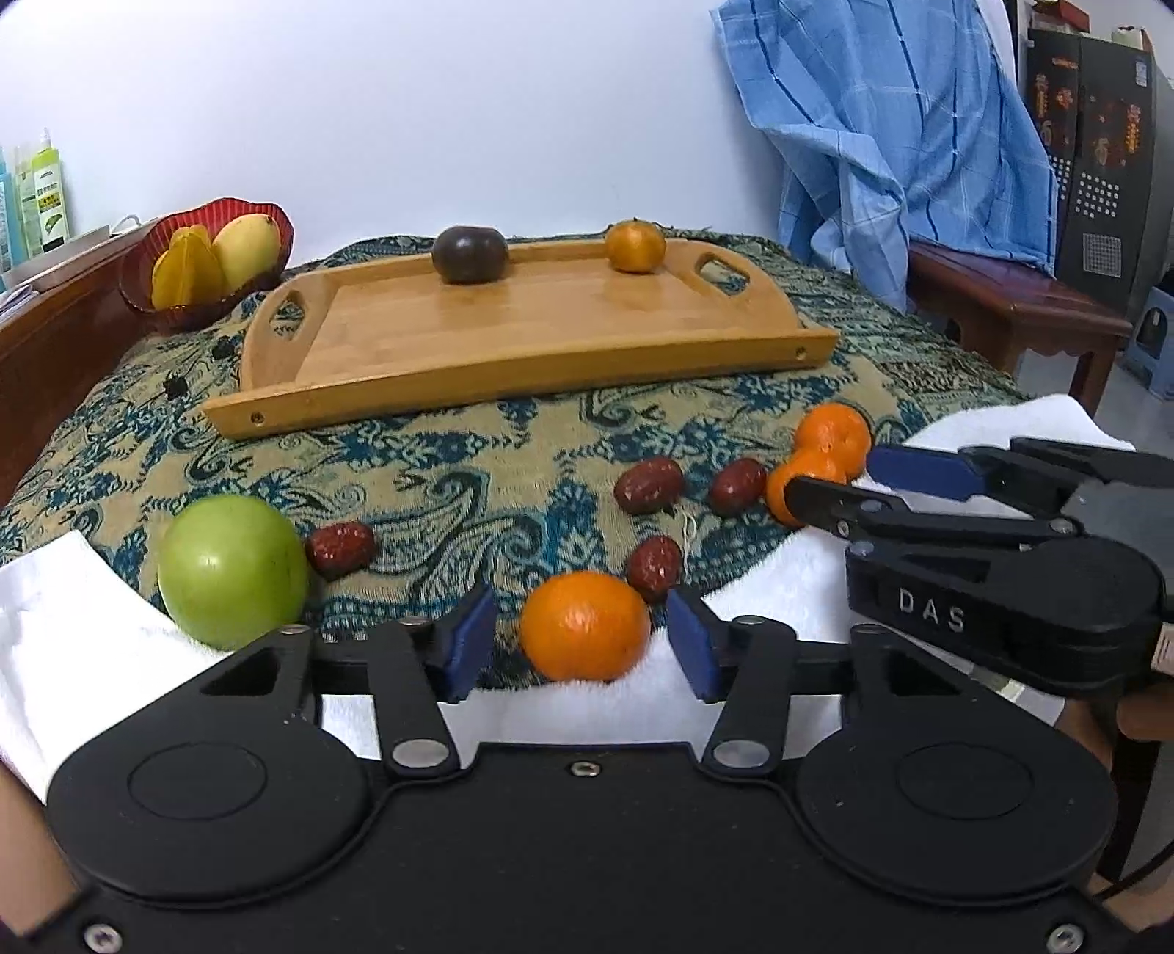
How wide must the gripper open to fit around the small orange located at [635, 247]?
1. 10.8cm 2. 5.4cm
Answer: 2. 5.4cm
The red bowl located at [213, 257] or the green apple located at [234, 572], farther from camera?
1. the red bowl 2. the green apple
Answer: 1. the red bowl
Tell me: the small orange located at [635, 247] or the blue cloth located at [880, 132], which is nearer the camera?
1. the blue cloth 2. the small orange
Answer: 2. the small orange
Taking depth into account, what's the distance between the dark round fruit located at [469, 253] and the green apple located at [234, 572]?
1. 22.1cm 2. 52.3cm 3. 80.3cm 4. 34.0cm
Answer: 4. 34.0cm
